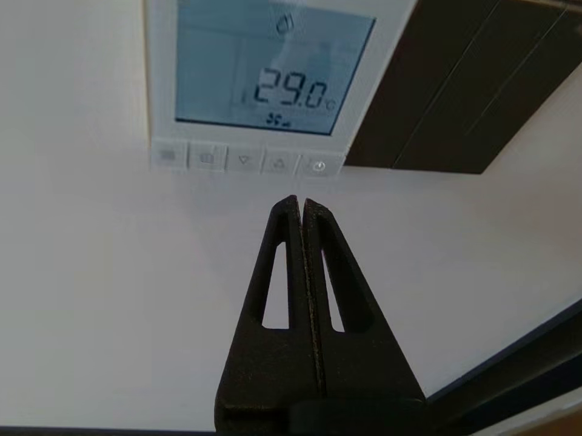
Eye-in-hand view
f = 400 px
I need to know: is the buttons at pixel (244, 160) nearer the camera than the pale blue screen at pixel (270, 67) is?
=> no
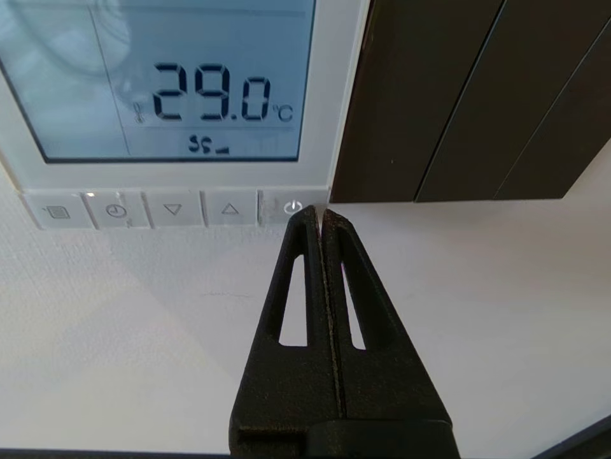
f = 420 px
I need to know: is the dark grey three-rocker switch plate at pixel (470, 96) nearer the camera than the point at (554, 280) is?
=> yes
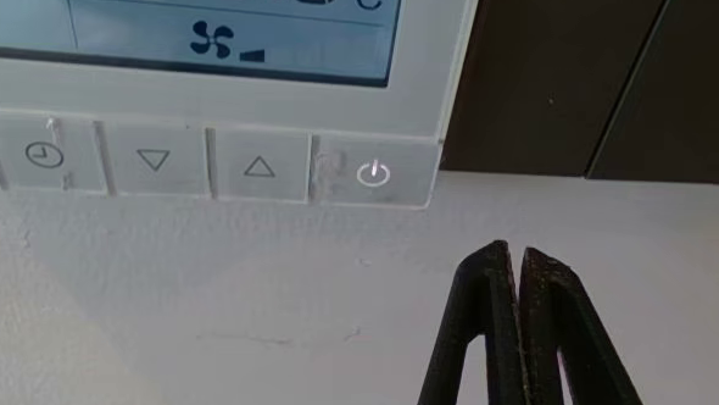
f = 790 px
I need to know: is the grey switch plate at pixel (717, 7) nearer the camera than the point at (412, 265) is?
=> yes
